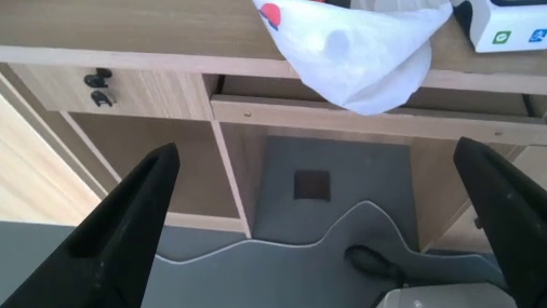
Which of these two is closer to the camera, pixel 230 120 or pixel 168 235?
pixel 230 120

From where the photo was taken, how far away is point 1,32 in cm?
49.9

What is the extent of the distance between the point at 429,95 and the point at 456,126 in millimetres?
67

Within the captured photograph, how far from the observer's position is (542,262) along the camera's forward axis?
3.33 inches

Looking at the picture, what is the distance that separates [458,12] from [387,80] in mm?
178

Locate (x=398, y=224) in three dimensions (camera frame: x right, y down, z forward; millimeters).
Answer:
(375, 215, 1058)

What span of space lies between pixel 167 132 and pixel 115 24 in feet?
1.840

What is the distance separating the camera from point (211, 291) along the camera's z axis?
3.199 ft

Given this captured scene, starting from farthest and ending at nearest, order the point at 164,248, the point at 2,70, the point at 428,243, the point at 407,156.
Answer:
1. the point at 407,156
2. the point at 164,248
3. the point at 428,243
4. the point at 2,70

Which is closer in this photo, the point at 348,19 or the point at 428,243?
the point at 348,19

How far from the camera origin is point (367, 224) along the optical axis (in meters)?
1.063

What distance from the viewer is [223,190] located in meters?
1.013

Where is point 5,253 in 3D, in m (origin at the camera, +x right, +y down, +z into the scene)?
(-0.813, 0.303, 1.072)

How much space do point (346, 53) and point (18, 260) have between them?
116.5 cm

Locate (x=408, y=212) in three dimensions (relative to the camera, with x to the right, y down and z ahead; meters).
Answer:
(0.411, 0.182, 1.076)

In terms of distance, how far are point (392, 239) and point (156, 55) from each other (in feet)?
2.782

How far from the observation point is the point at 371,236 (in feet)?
3.412

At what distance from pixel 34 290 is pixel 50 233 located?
123.9 centimetres

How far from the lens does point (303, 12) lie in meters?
0.359

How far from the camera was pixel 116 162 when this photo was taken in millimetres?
810

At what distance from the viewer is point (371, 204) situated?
109.5 cm

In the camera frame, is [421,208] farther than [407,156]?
No

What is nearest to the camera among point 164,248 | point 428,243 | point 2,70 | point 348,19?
point 348,19
